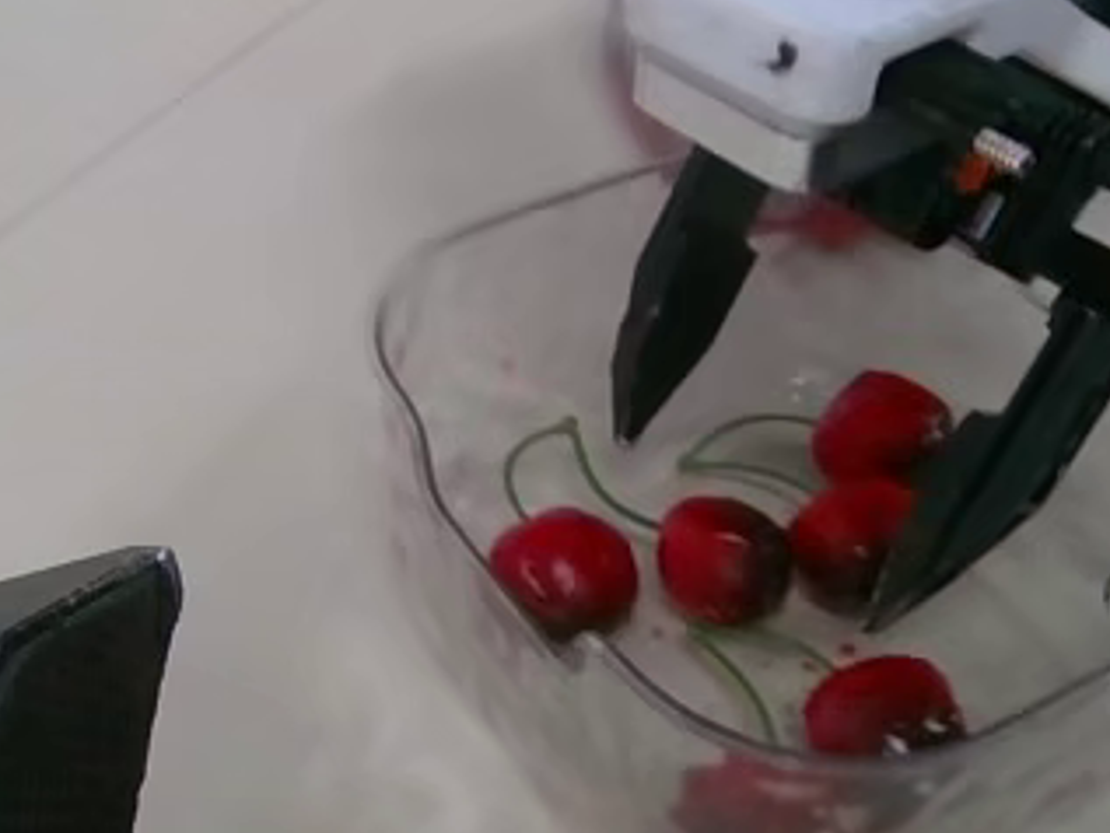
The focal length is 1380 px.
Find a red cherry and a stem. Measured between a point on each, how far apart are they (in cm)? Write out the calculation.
Red cherry: pixel (562, 561), depth ≈ 29.5 cm
Stem: pixel (702, 645), depth ≈ 30.3 cm
Gap across the image ≈ 3.6 cm
Depth gap = 30.3 - 29.5 = 0.8 cm
Total distance = √(gap across the image² + depth gap²) = √(3.6² + 0.8²) = 3.7 cm
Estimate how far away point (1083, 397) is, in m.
0.244
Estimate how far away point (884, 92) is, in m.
0.204
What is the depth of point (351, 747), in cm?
27.9
